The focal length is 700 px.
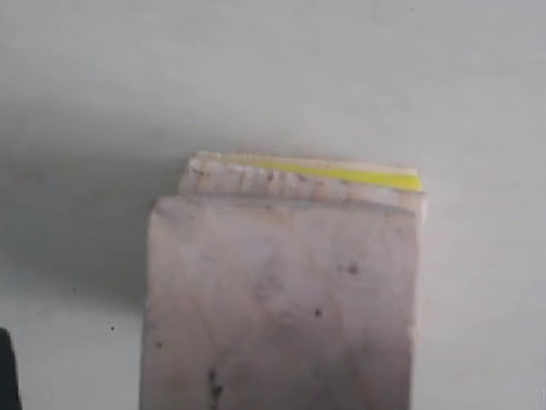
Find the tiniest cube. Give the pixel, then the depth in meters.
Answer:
(276, 340), 0.103 meters

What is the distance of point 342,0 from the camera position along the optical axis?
1.080ft

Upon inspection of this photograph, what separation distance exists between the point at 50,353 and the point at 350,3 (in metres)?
0.221

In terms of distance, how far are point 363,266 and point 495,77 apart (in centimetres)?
25.0

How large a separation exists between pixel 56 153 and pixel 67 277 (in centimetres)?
6.1

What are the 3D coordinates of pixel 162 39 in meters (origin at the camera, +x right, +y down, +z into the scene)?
(-0.053, -0.080, 0.337)

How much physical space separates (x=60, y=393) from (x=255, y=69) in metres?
0.182

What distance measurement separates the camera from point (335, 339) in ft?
0.336

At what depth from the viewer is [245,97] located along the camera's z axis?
1.097 ft

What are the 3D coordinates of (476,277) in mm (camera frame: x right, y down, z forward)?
(94, 34, 327)

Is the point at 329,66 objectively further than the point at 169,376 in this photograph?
Yes

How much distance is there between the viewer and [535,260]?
325 mm

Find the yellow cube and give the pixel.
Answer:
(322, 173)

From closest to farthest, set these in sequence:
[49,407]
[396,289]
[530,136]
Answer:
[396,289] < [530,136] < [49,407]

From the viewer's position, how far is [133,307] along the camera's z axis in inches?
13.43

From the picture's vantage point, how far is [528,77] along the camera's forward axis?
1.060ft

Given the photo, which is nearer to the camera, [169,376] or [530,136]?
[169,376]

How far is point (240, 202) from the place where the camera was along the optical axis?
10.5 cm

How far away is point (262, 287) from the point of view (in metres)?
0.103
